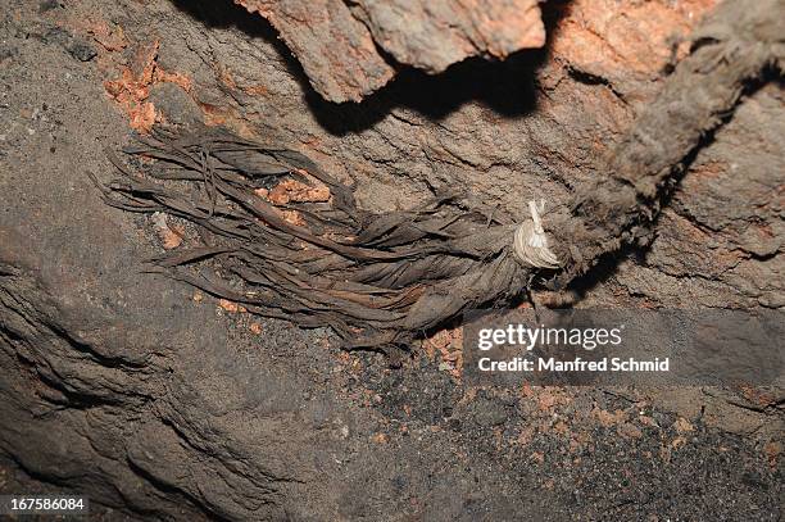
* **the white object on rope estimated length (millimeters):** 43
